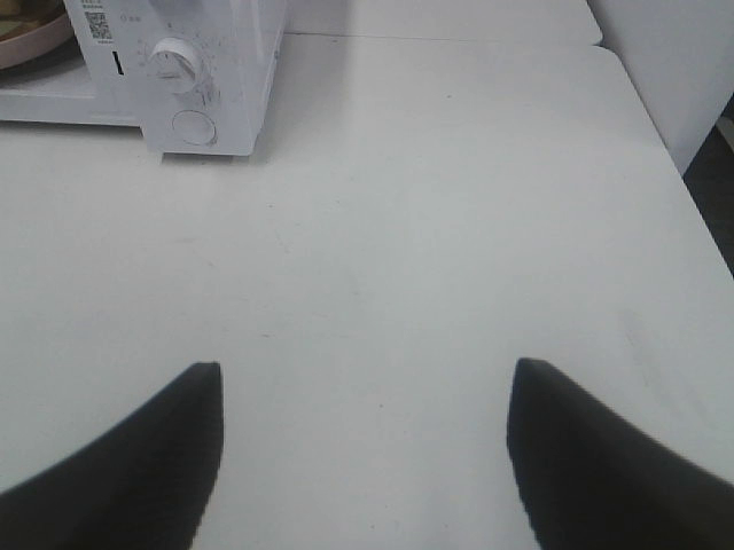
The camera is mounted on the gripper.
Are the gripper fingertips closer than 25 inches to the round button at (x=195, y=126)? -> Yes
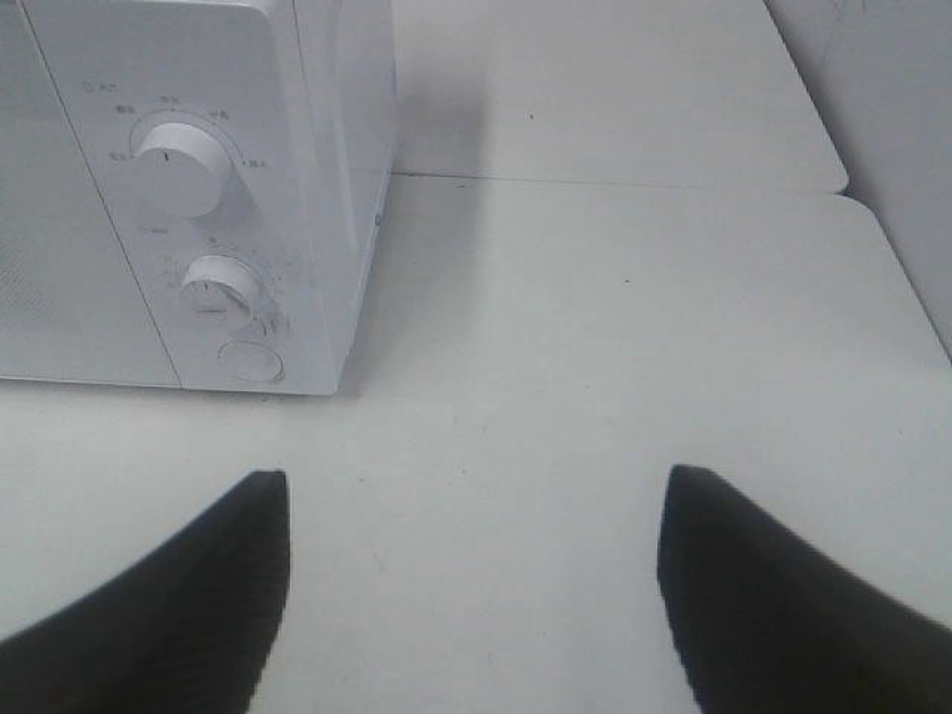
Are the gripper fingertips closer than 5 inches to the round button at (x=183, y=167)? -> No
